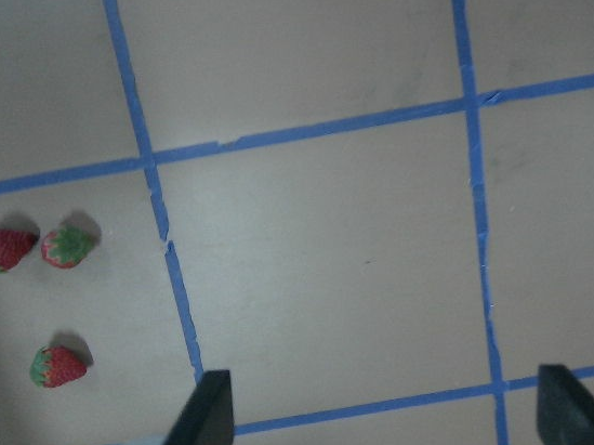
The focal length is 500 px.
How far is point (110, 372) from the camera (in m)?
0.414
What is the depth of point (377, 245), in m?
0.396
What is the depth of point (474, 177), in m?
0.386
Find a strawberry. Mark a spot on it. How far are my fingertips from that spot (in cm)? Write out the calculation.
Where the fingertips would meet: pixel (381, 378), depth ≈ 16.0 cm
Strawberry: pixel (56, 366), depth ≈ 38.5 cm
Ahead = object depth − fingertip depth = 38.5 − 16.0 = 22.5 cm
Right of the fingertips ≈ -23.3 cm
Down from the fingertips ≈ 7.2 cm
Distance = √(ahead² + right² + down²) = √(22.5² + (-23.3)² + 7.2²) = 33.2 cm
